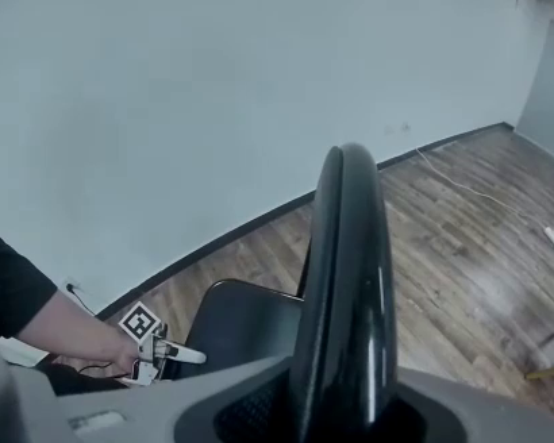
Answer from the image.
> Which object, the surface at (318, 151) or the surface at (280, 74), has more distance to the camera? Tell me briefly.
Looks like the surface at (318, 151).
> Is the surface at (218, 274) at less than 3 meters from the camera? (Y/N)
Y
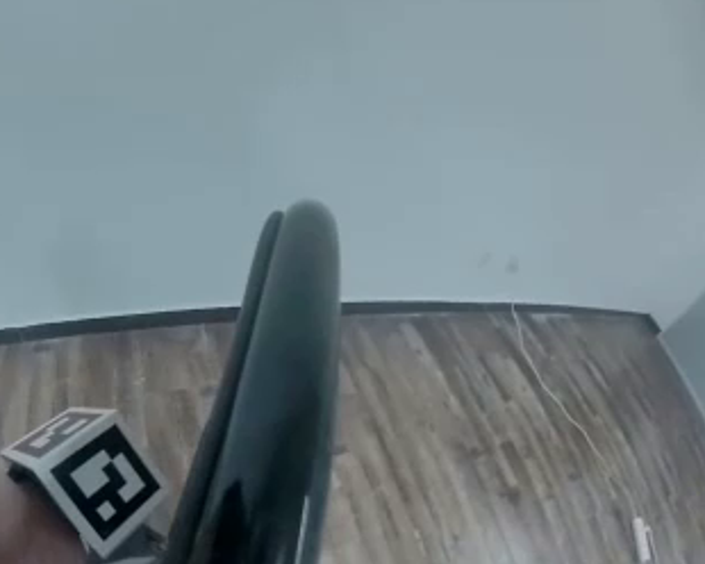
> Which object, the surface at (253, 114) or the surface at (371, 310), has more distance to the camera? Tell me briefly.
Looks like the surface at (371, 310).
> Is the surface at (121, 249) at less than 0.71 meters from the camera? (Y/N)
N
